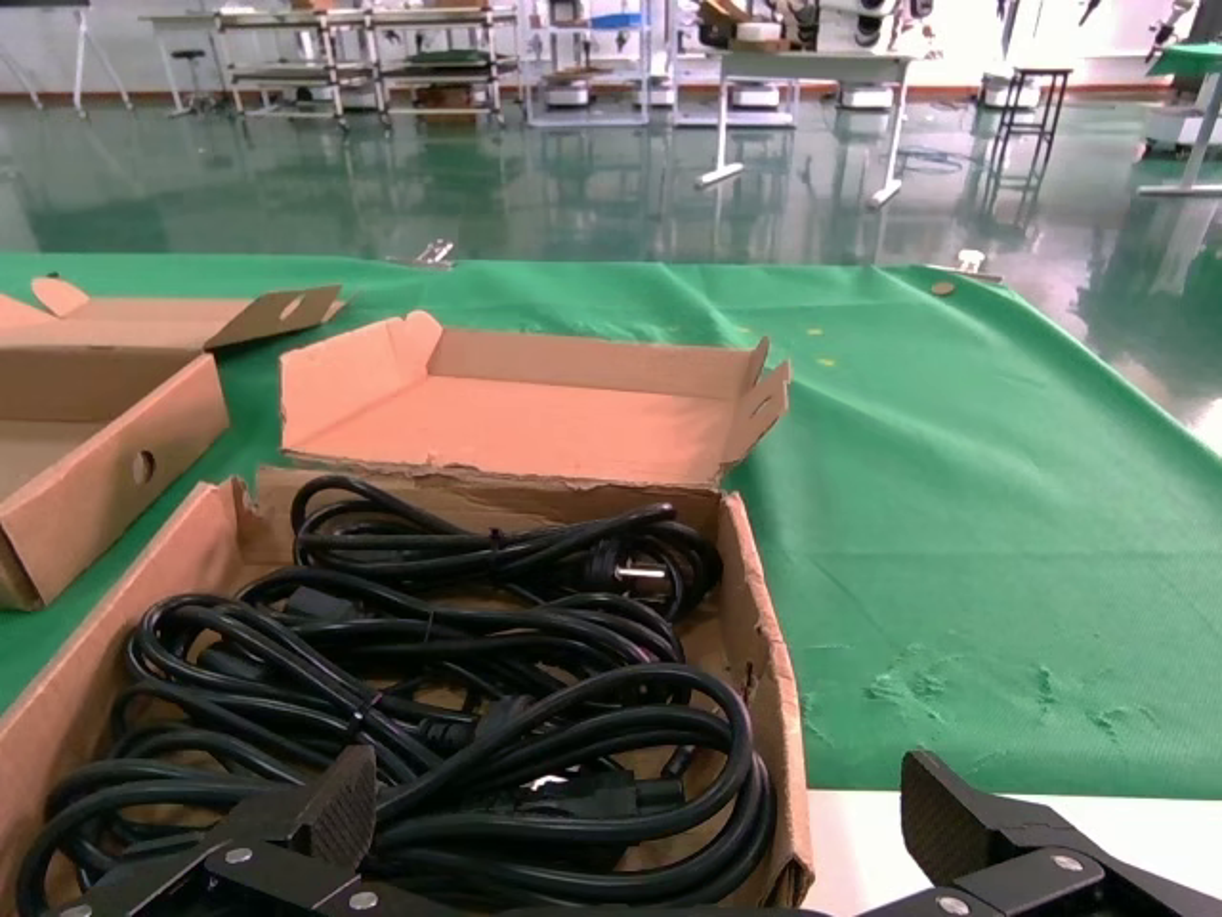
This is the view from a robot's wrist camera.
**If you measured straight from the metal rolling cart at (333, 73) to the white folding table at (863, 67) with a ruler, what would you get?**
326.5 centimeters.

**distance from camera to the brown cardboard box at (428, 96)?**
445.2 centimeters.

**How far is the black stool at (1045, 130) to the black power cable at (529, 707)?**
486.7 centimeters.

